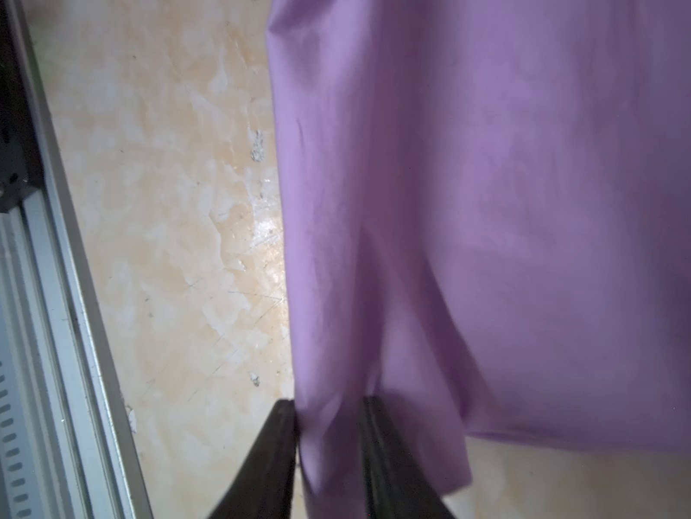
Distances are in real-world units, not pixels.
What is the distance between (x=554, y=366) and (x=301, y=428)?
10.1 cm

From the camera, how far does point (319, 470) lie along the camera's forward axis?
92mm

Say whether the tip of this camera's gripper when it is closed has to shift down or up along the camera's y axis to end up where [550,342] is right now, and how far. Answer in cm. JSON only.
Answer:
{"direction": "up", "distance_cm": 1.9}

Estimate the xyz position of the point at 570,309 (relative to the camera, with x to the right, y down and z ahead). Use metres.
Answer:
(0.086, 0.018, 0.119)

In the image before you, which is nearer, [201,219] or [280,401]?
[280,401]

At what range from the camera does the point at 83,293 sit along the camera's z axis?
204 mm

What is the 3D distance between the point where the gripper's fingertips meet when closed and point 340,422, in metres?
0.005

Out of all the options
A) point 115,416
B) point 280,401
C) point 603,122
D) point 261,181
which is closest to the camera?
point 280,401

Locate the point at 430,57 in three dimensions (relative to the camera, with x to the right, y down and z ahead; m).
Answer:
(0.035, -0.079, 0.125)

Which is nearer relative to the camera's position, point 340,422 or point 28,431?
point 340,422

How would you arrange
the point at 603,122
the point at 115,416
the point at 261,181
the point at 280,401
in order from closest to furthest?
1. the point at 280,401
2. the point at 603,122
3. the point at 261,181
4. the point at 115,416

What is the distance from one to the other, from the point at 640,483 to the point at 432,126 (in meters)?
0.155

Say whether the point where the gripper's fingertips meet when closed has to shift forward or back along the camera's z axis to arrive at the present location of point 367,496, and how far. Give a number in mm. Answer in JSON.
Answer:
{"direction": "back", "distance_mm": 20}

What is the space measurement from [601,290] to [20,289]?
37.8 centimetres

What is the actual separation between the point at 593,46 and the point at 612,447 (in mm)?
143

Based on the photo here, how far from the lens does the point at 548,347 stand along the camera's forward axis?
0.122 m

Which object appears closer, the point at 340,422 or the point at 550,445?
the point at 340,422

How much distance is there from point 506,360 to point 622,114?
0.312 ft

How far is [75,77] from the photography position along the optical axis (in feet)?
0.692

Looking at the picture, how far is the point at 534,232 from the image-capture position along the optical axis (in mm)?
119

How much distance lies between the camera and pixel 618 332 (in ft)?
0.382

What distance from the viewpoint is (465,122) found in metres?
0.123

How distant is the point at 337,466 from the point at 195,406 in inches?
5.01

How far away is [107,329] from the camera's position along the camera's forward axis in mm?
198

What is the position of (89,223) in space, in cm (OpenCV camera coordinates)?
(-19.5, -2.6, 20.4)

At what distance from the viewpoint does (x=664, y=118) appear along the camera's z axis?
11.2cm

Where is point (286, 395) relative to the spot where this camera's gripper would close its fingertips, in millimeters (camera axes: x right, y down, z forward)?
(-27, 22, 68)
